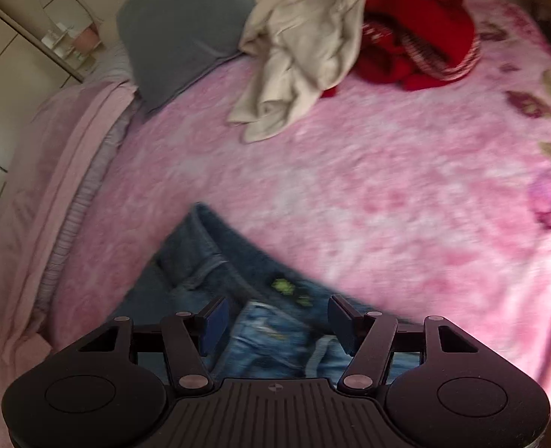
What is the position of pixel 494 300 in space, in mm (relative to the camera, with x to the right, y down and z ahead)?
(167, 56, 159)

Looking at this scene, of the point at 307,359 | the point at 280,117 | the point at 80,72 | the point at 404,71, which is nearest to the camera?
the point at 307,359

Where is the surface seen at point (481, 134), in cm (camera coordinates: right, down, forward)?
(20.2, -9.0, 21.0)

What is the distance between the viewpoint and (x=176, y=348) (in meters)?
0.071

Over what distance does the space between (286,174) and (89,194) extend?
56.0 centimetres

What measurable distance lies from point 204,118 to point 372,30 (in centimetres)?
33.1

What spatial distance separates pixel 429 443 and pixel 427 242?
0.201 m

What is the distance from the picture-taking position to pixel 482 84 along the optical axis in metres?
0.223

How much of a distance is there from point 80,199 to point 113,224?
0.626 ft

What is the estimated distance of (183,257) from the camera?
0.328m

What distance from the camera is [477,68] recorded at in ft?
0.759

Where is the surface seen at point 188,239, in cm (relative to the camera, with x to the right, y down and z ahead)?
(-10.7, 1.9, 33.5)

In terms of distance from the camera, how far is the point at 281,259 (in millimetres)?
278

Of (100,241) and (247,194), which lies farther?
(100,241)

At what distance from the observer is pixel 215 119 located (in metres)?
0.461

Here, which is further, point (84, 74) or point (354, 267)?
point (84, 74)

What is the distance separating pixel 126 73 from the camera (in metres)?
0.571

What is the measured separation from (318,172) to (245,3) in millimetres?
393

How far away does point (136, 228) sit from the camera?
45.0cm

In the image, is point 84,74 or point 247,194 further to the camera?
point 84,74

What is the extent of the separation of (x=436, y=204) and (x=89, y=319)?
0.575 m

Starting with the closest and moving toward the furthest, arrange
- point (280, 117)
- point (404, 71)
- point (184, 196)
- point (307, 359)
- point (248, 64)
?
point (307, 359)
point (404, 71)
point (280, 117)
point (184, 196)
point (248, 64)

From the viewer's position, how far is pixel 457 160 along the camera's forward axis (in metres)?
0.218
